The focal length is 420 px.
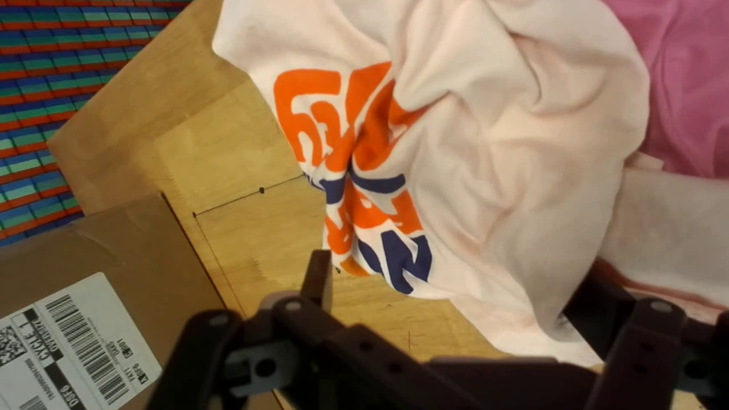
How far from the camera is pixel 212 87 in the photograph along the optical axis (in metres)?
0.33

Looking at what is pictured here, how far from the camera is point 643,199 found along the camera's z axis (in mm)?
139

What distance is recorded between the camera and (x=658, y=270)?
14.4cm

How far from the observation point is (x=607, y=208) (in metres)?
0.14

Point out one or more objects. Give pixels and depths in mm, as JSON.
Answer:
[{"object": "pink shirt", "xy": [689, 86], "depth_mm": 136}, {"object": "peach shirt", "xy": [489, 131], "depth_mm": 158}]

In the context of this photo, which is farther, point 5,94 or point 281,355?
point 5,94

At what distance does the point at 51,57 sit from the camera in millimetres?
789

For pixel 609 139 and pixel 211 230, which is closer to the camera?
pixel 609 139

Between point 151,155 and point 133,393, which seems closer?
point 133,393

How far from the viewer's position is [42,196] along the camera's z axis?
74.0cm

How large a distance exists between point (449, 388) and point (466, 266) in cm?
10.7

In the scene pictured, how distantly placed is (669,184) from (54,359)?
39.2cm

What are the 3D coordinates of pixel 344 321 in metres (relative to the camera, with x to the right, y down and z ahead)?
(-0.018, 0.093, 0.339)

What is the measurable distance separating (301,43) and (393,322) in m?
0.21

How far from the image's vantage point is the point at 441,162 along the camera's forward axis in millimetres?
154

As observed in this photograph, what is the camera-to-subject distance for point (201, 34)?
12.24 inches

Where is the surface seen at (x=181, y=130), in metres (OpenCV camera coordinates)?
(-0.161, -0.067, 0.365)

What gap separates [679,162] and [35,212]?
35.44 inches
